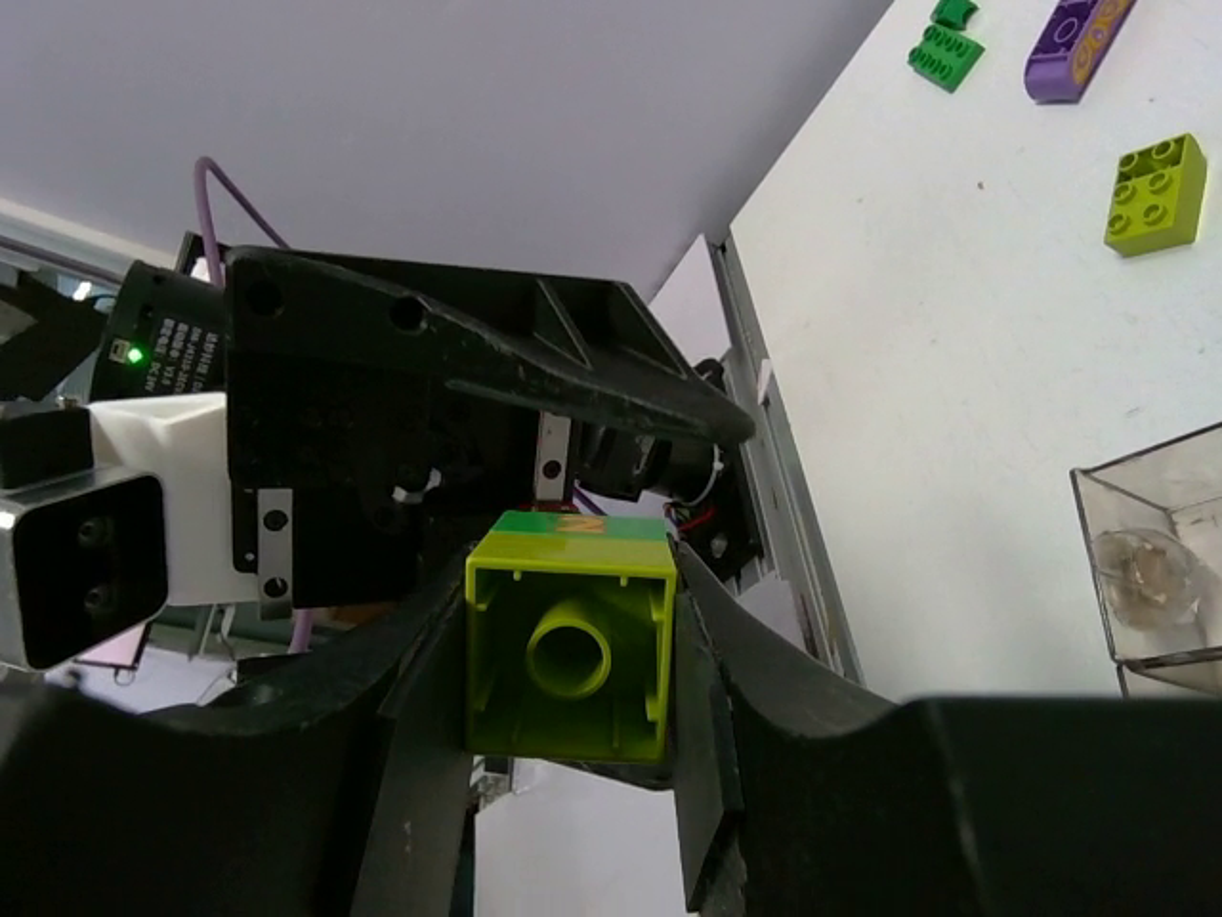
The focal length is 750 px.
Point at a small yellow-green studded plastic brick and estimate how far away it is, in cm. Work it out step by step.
Pixel: (1159, 180)
Edge pixels: (1148, 252), (1167, 139)
Size in pixels = √((1167 − 1148)² + (252 − 139)²) = 115 px
Physical size ≈ 5.3 cm
Distance = focal length × physical size ÷ size in pixels = 750 × 5.3 ÷ 115 = 34.6 cm
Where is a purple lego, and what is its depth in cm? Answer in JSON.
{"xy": [1079, 33], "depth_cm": 41.4}
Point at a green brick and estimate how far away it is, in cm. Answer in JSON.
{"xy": [944, 56], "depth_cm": 53.2}
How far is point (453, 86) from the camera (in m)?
0.694
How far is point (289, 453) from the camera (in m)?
0.195
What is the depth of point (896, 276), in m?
0.530
